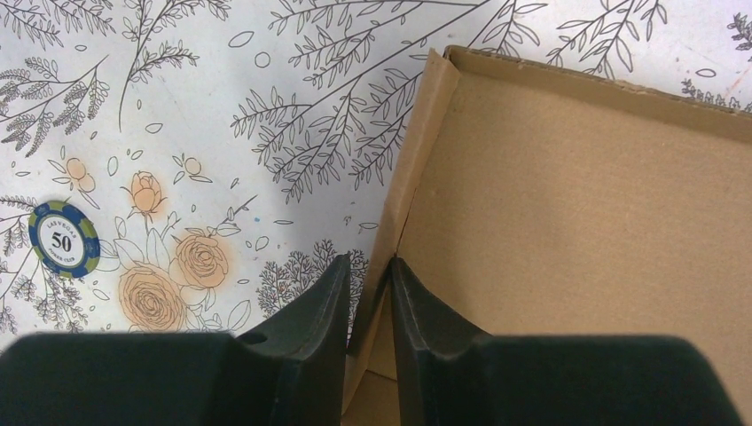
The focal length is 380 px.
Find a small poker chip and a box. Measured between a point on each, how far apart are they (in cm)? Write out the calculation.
Small poker chip: pixel (64, 237), depth ~ 18.7 cm
Box: pixel (567, 213), depth ~ 13.0 cm
Offset across the image ~ 22.1 cm
Depth offset = 18.7 - 13.0 = 5.7 cm
Total distance = sqrt(offset across the image**2 + depth offset**2) = sqrt(22.1**2 + 5.7**2) = 22.8 cm
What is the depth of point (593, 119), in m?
0.12
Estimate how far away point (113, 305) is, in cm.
19.5
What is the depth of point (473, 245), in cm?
14.1
